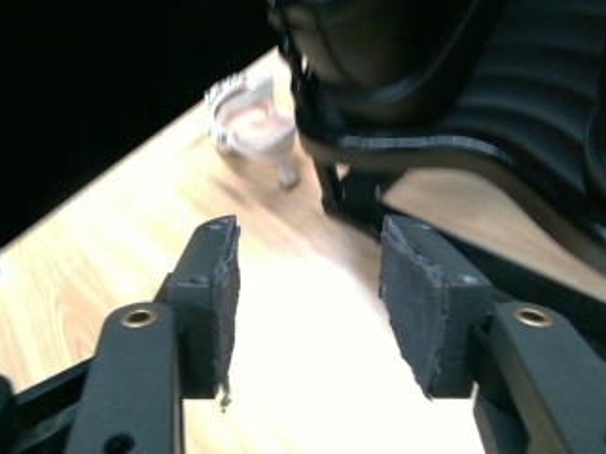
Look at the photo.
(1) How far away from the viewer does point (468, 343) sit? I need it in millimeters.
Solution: 78
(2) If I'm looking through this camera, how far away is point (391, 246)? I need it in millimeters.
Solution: 103
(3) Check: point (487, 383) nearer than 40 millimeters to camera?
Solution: No.
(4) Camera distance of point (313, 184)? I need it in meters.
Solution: 0.390
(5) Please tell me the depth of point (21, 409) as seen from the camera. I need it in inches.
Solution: 2.3
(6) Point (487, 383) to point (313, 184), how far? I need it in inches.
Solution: 12.8
